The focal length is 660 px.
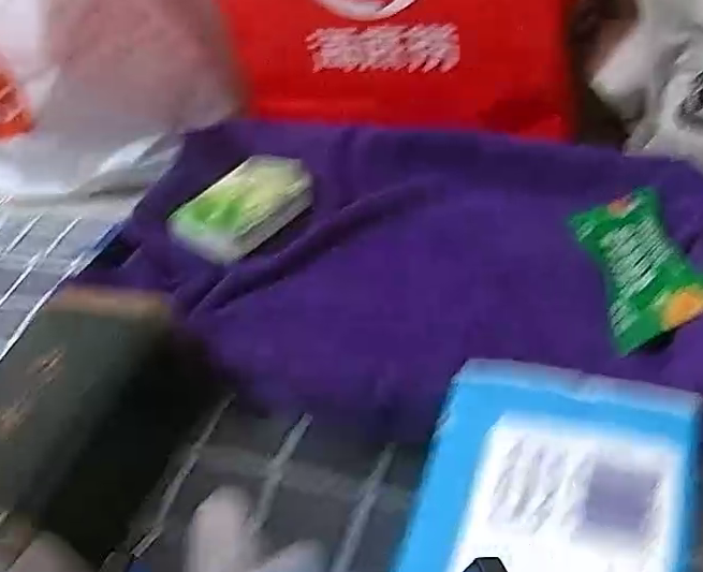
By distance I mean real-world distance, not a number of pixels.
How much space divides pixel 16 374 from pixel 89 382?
0.144 feet

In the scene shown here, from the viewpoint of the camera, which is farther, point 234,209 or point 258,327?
point 234,209

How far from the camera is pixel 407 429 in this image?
0.874 ft

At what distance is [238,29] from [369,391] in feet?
0.98

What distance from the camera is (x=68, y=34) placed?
1.294 feet

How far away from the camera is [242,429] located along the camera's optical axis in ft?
0.98

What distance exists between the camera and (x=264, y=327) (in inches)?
12.75

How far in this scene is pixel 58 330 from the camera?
28.6 cm

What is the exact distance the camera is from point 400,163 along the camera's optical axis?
42.9cm

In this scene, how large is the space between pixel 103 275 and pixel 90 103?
0.14 meters

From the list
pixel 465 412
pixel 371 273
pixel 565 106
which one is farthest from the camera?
pixel 565 106

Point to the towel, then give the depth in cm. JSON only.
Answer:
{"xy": [451, 304], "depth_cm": 34.0}

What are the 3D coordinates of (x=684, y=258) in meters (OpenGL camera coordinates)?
(0.171, 0.020, -0.310)

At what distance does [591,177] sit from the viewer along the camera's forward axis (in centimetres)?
38.6

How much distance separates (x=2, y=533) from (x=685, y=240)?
1.158 ft

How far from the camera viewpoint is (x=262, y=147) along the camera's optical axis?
456 mm

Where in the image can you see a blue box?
(526,561)

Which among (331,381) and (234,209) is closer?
(331,381)

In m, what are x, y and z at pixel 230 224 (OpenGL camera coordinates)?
(-0.071, 0.037, -0.385)
